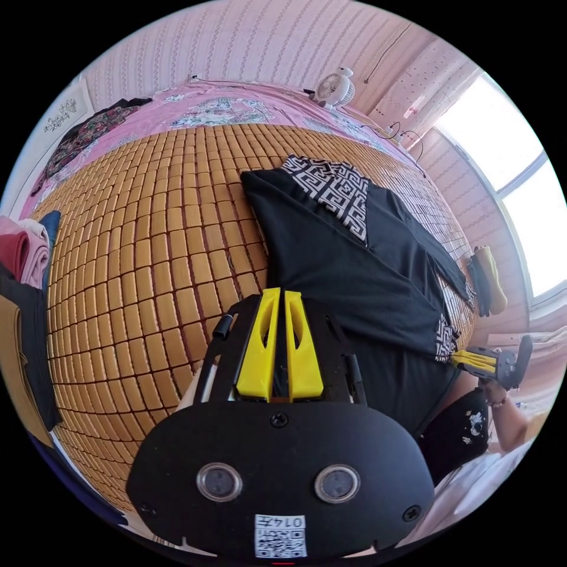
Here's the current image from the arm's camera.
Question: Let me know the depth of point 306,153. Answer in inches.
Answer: 12

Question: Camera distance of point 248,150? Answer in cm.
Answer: 26

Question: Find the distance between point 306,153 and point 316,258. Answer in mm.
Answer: 282

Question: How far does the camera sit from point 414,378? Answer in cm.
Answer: 21

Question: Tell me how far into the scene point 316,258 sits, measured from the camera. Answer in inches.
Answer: 8

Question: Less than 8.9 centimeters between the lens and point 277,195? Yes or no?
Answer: No

